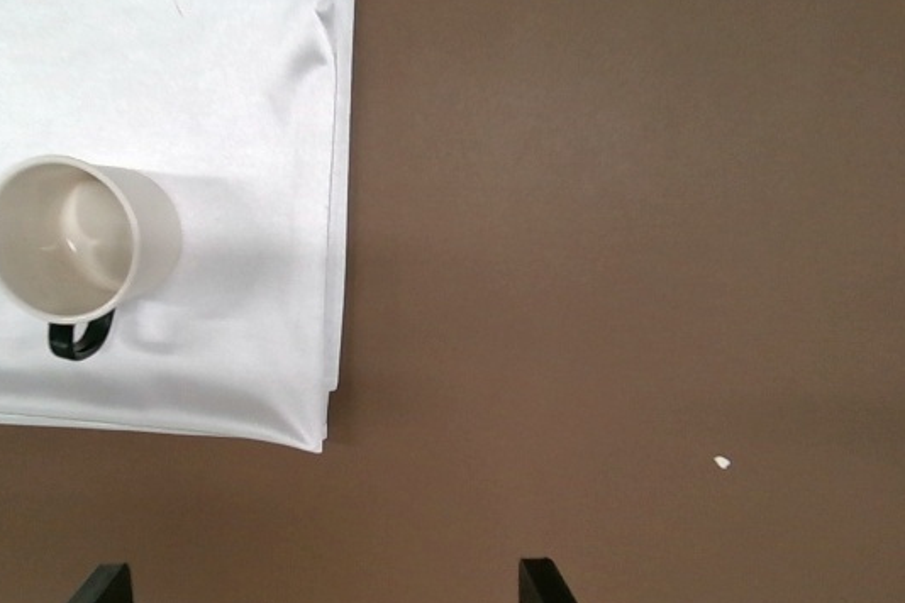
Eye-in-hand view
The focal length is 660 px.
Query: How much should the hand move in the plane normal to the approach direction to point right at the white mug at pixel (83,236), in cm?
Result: Left 18.5 cm / up 9.1 cm
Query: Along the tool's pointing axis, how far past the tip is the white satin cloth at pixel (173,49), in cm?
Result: 28.5 cm
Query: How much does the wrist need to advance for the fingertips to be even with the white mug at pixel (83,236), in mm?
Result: 303 mm
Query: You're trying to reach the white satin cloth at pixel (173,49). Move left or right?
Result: Left
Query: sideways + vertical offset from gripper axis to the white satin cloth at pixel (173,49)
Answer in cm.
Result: Left 11.5 cm / up 21.0 cm
